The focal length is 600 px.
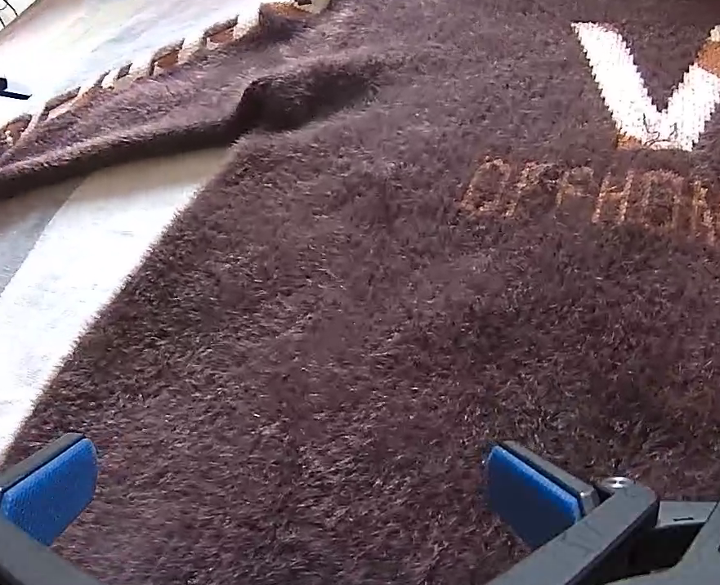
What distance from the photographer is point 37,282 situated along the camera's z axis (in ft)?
1.125

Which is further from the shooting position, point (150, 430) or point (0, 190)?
point (0, 190)

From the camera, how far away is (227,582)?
0.174 m

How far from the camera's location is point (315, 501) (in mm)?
184

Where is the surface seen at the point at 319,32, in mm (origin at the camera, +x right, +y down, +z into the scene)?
(-26, -187, 410)

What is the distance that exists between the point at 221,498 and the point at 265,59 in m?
0.321

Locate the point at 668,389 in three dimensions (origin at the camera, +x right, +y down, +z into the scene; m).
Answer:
(0.096, 0.029, 0.170)

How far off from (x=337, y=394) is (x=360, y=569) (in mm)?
64

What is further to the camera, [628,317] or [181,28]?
[181,28]

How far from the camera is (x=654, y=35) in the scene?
0.956 feet

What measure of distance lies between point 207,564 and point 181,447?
2.00 inches

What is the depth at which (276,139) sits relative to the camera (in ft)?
1.070

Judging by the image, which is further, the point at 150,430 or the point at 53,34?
the point at 53,34

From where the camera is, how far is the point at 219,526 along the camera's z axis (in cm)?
18.8

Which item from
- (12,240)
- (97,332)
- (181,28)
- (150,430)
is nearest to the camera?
(150,430)

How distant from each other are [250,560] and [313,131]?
0.750 ft

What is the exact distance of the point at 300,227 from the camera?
10.84 inches

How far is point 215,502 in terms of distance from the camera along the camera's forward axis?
19.4 centimetres

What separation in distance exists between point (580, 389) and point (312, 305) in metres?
0.109

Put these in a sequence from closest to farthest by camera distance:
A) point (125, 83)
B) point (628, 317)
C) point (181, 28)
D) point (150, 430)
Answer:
point (628, 317) < point (150, 430) < point (125, 83) < point (181, 28)

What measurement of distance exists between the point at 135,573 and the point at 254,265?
0.457ft

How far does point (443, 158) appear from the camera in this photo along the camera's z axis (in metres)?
0.275

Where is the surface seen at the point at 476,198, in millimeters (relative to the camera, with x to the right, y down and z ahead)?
(50, -39, 252)
